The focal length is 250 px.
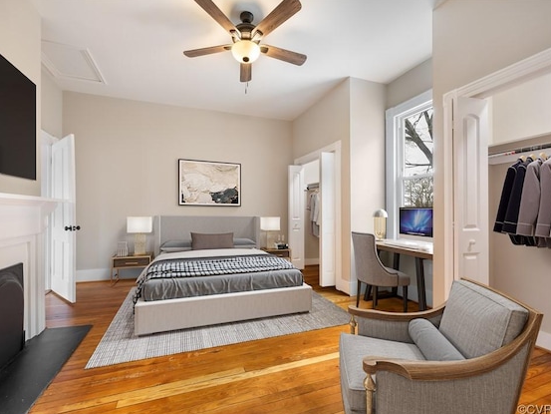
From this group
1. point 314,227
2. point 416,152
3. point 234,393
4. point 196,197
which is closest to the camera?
point 234,393

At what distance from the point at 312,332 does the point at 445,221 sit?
1.61m

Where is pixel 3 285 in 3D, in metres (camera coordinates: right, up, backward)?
(-2.01, -0.58, -1.74)

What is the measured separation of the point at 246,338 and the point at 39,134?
8.93ft

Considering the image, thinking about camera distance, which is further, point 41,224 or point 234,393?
point 41,224

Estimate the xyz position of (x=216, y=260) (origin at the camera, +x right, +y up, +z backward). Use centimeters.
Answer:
(-76, -69, -316)

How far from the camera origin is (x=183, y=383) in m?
1.70

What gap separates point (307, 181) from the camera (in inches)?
243

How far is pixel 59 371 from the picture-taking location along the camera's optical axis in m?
1.77

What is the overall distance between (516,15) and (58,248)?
5.08 metres

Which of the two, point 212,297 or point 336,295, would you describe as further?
point 336,295

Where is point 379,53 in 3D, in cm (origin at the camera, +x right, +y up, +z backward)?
(126, 188, -319)

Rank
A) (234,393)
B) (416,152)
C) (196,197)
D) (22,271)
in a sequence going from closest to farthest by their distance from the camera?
(234,393) → (22,271) → (416,152) → (196,197)

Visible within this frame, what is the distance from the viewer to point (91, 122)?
4.05 meters

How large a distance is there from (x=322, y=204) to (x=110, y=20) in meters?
3.37

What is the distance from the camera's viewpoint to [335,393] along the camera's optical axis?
168cm

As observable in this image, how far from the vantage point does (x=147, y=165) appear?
441 cm

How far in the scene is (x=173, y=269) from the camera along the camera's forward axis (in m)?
2.63

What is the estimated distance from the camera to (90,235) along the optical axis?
4.03 m

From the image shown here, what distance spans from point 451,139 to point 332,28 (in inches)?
65.2

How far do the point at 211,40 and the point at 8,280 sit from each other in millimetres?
2983

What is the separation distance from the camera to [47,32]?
258cm

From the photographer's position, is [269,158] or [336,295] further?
[269,158]
